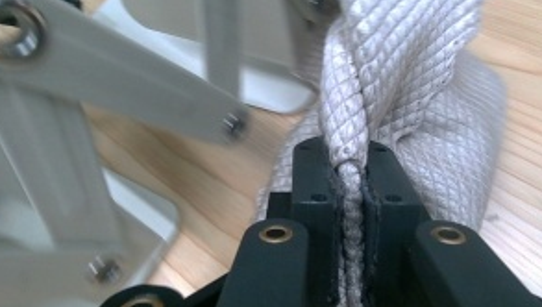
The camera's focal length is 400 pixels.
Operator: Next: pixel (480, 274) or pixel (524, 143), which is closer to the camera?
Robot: pixel (480, 274)
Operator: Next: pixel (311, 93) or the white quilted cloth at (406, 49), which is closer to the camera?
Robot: white quilted cloth at (406, 49)
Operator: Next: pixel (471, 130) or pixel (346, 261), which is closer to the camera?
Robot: pixel (346, 261)
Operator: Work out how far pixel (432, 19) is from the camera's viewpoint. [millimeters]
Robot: 97
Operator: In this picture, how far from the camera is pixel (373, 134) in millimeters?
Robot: 106
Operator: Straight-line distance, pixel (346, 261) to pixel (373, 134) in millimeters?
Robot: 36
